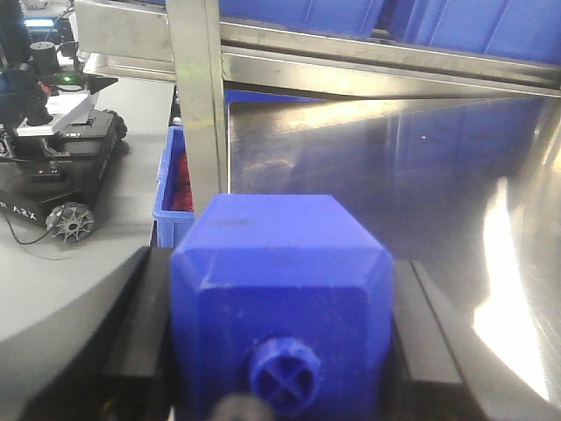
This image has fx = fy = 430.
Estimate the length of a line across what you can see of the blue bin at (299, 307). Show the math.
Actual size ≈ 4.1 cm
Endpoints: (172, 307), (390, 307)
Size in the image = 390 − 172 = 218 px
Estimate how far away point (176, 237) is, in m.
0.900
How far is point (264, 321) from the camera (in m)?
0.074
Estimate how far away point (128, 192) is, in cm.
172.3
